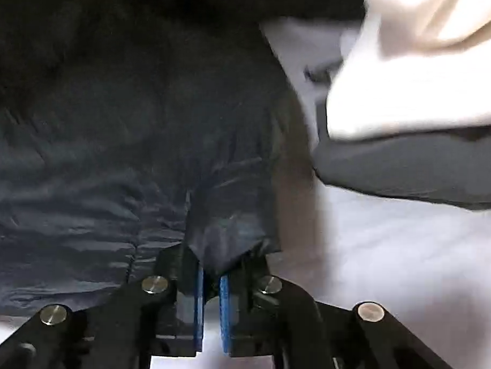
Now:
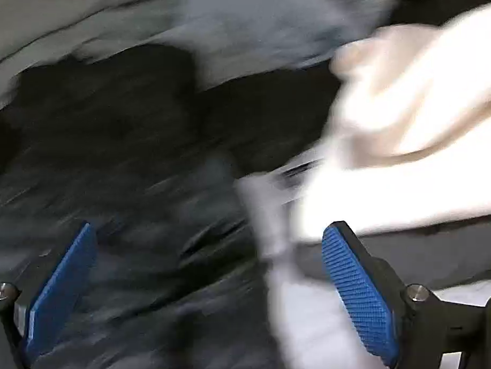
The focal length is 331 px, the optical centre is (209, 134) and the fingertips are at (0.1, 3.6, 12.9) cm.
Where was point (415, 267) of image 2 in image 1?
[459, 178]
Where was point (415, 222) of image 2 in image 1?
[464, 120]
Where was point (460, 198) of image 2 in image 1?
out of view
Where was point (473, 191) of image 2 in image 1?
out of view
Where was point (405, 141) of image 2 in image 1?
[446, 28]
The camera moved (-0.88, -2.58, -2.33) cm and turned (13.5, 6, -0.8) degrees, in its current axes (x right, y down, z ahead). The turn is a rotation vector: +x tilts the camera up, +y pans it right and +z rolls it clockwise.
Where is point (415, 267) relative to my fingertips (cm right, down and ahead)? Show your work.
Same point in image 1: (459, 178)
Lens distortion: too large to triangulate
Estimated depth ≈ 16.5 cm
Right of the camera ≈ 12.9 cm
Down from the camera ≈ 8.3 cm
Offset = (right, down, depth) - fingertips = (12.9, 8.3, 16.5) - (0.1, 3.6, 12.9) = (12.8, 4.7, 3.6) cm
Between the fingers? no
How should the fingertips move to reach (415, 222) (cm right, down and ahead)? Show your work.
Same point in image 1: (464, 120)
Lens distortion: too large to triangulate
Estimated depth ≈ 16.6 cm
Right of the camera ≈ 12.4 cm
Down from the camera ≈ 5.3 cm
Offset = (right, down, depth) - fingertips = (12.4, 5.3, 16.6) - (0.1, 3.6, 12.9) = (12.3, 1.7, 3.7) cm
Between the fingers? no
